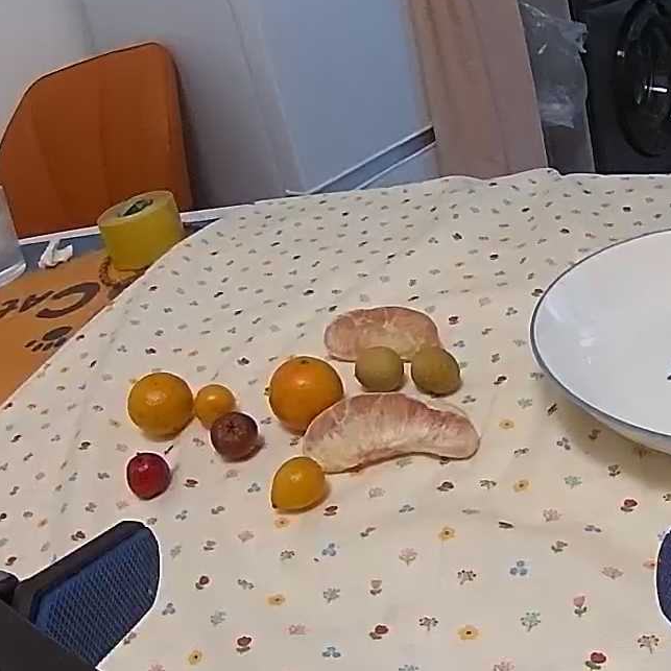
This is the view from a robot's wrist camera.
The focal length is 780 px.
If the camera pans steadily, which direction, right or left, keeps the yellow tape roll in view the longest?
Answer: Left.
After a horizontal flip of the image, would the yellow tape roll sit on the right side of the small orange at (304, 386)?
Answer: Yes.
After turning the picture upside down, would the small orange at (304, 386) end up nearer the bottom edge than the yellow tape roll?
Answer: No.
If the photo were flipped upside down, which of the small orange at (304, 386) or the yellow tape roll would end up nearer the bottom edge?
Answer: The yellow tape roll.
